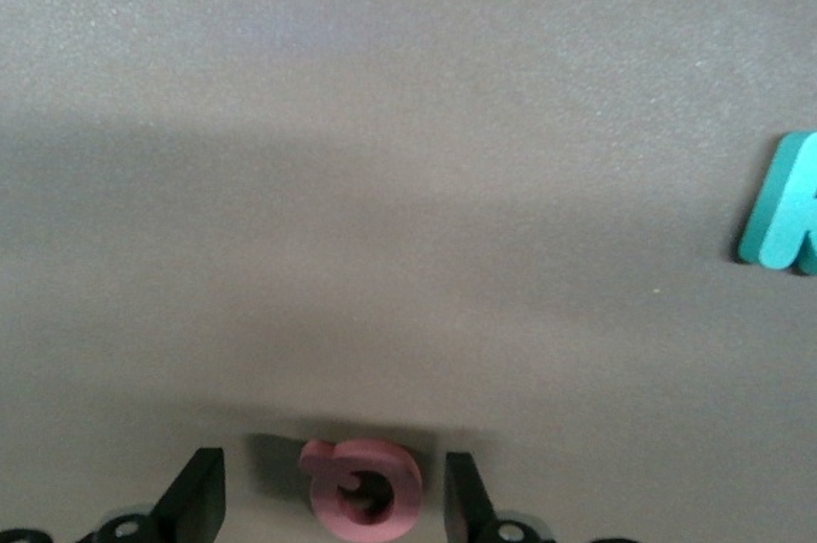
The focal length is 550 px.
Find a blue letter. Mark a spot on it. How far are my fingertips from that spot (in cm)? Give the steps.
Where the fingertips would meet: at (333, 491), depth ~ 16.4 cm
Blue letter: at (780, 235), depth ~ 13.3 cm
Forward = object depth - fingertip depth = 13.3 - 16.4 = -3.1 cm
Right of the fingertips ~ 11.1 cm
Down from the fingertips ~ -7.4 cm
Distance = sqrt(forward**2 + right**2 + down**2) = sqrt((-3.1)**2 + 11.1**2 + (-7.4)**2) = 13.7 cm
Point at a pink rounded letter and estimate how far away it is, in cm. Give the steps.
Pixel: (333, 465)
Opposite edges: (310, 492), (421, 492)
Apparent size = 421 - 310 = 111 px
Real size ~ 3.2 cm
Depth = focal length * real size / apparent size = 550 * 3.2 / 111 = 15.9 cm
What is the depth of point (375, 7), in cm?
13.0
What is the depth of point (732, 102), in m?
0.132
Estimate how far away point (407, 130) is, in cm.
13.8
